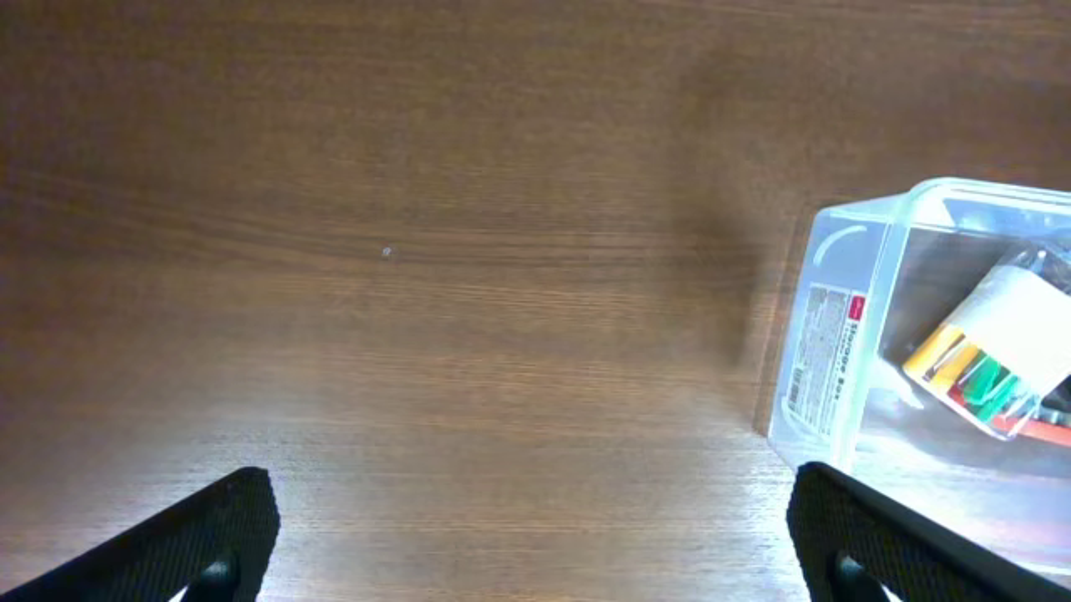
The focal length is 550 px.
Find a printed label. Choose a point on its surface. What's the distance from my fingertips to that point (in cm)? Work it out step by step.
Where the fingertips would meet: pixel (533, 494), depth ≈ 9.5 cm
Printed label: pixel (820, 385), depth ≈ 29.5 cm
Forward = object depth - fingertip depth = 29.5 - 9.5 = 20.0 cm
Right of the fingertips ≈ 15.5 cm
Down from the fingertips ≈ 1.2 cm
Distance = sqrt(forward^2 + right^2 + down^2) = sqrt(20.0^2 + 15.5^2 + 1.2^2) = 25.3 cm
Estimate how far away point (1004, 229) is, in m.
0.349
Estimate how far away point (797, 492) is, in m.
0.095
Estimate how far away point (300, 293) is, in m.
0.347
